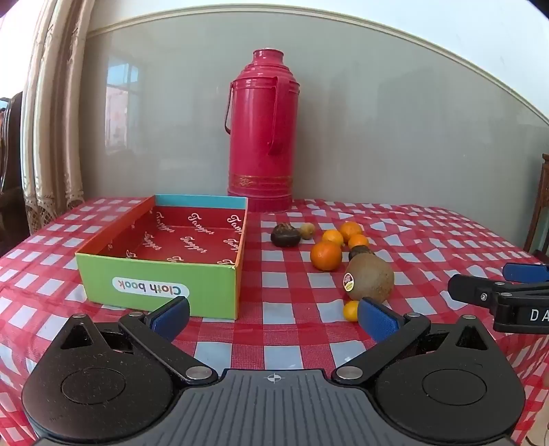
**Between the big brown kiwi at 370,279 and the tall red thermos at 261,134, what's the distance? Report lengths in centimeters.**
35.4 cm

**Please identify which of the big brown kiwi at 370,279 and the empty open box at 161,271 is nearest the camera.**
The empty open box

**What is the distance between the surface at 78,280 and the surface at 181,196, measured point to point? Report lengths in centimeters.**
22.2 cm

**Find the real distance, not the image one, between the empty open box at 161,271 and the surface at 123,235. Report lengths in centimeters.**
15.0 cm

**What is the depth separation between the surface at 78,280 and the tall red thermos at 261,134, the farther of the two? Report lengths in centimeters.**
22.7 cm

**Tell which is farther away: the surface at 442,181 or the surface at 181,196.**
The surface at 442,181

**Which one is deeper in the image, the surface at 123,235 or the surface at 350,168?**
The surface at 350,168

**How far is the surface at 324,43 from where the picture was taken? Report lengths in centimeters.**
53.1 cm

